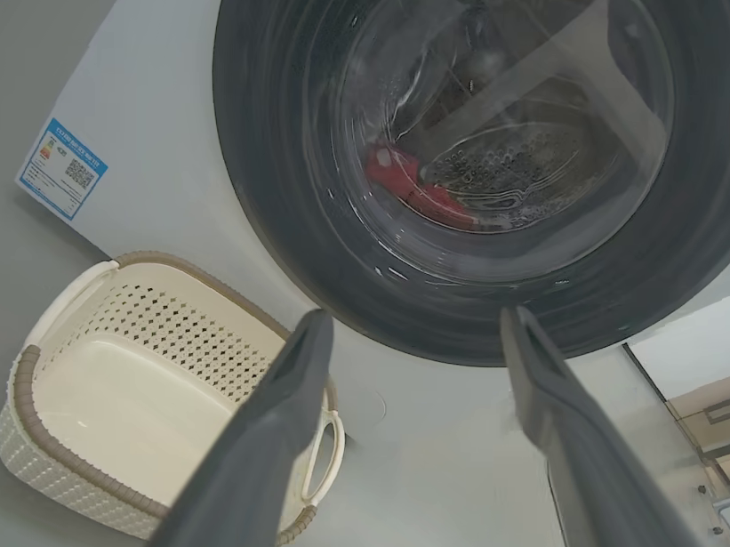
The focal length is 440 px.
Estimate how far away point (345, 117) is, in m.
0.378
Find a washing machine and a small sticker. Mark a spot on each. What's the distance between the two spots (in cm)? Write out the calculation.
Washing machine: pixel (600, 111), depth ~ 35.9 cm
Small sticker: pixel (63, 171), depth ~ 40.4 cm
Difference across the image ~ 49.0 cm
Depth difference = 40.4 - 35.9 = 4.5 cm
Total distance = sqrt(difference across the image**2 + depth difference**2) = sqrt(49.0**2 + 4.5**2) = 49.2 cm
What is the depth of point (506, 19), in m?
0.337
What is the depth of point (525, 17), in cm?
33.4
